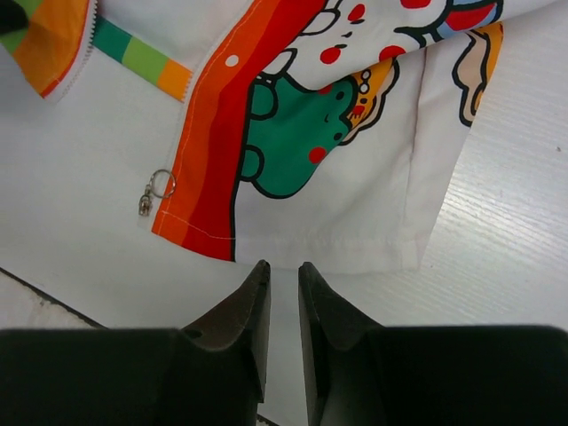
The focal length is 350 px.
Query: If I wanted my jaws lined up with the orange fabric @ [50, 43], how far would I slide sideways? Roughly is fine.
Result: 18 centimetres to the left
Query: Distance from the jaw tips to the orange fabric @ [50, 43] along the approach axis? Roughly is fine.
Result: 19 centimetres
